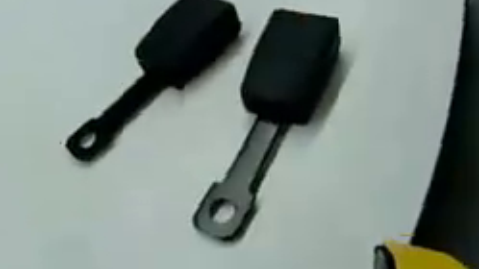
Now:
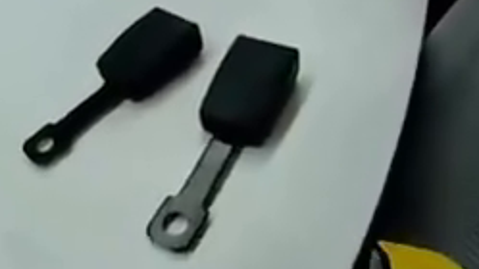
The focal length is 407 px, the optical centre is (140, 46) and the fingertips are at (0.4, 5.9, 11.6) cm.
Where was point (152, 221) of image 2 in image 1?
[199, 210]
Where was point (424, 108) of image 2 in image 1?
[472, 70]
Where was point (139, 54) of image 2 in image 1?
[176, 40]
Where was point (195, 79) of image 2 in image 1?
[234, 60]
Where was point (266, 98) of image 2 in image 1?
[309, 73]
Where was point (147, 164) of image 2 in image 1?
[192, 151]
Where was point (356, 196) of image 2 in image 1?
[411, 168]
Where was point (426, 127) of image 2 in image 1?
[475, 90]
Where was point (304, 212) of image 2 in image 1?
[355, 189]
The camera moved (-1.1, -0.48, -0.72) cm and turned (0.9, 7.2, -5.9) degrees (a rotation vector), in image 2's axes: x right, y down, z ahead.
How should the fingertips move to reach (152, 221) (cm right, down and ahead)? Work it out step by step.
In image 1: (199, 210)
Lens distortion: too large to triangulate
Depth ~ 21.7 cm
Right of the camera ~ 0.7 cm
Down from the camera ~ 10.0 cm
Offset = (right, down, depth) - fingertips = (0.7, 10.0, 21.7) - (0.4, 5.9, 11.6) = (0.3, 4.1, 10.1) cm
Between the fingers? no
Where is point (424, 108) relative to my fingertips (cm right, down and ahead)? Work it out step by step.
In image 1: (472, 70)
Lens distortion: too large to triangulate
Depth ~ 26.2 cm
Right of the camera ~ 22.4 cm
Down from the camera ~ 4.9 cm
Offset = (right, down, depth) - fingertips = (22.4, 4.9, 26.2) - (0.4, 5.9, 11.6) = (22.0, -1.0, 14.6) cm
Between the fingers? no
